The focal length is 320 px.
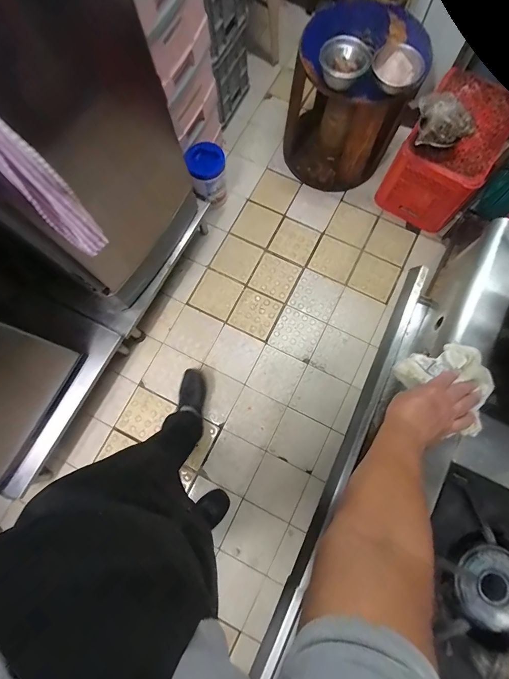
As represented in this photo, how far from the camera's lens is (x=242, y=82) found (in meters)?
1.629

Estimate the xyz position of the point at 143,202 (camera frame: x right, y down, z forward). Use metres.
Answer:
(-0.363, -0.447, 1.083)

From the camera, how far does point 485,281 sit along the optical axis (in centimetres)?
59.9

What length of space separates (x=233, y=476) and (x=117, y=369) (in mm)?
655

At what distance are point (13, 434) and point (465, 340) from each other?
125.9 centimetres

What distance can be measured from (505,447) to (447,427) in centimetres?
19.7

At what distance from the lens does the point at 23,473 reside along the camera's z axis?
3.523ft

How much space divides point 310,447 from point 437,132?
48.46 inches

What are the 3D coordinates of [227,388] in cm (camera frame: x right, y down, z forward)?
(-11.1, 21.3, 134.2)

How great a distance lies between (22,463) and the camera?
1.070 metres

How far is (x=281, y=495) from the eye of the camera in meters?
1.217

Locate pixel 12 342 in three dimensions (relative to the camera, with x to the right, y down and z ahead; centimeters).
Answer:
(-64.8, 1.3, 86.5)

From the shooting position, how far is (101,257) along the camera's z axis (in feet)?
3.468

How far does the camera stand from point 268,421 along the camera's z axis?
1.294 m

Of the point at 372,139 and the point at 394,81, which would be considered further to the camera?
the point at 372,139

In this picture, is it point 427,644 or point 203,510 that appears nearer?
point 427,644

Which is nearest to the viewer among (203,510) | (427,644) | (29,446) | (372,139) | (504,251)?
(427,644)

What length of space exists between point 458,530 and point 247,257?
49.74 inches

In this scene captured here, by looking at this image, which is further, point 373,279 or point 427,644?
point 373,279

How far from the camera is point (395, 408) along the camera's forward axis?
49.4 cm

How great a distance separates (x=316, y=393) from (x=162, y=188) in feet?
3.128

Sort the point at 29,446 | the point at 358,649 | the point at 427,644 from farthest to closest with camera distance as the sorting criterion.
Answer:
the point at 29,446 → the point at 427,644 → the point at 358,649

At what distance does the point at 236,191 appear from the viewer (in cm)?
158.6
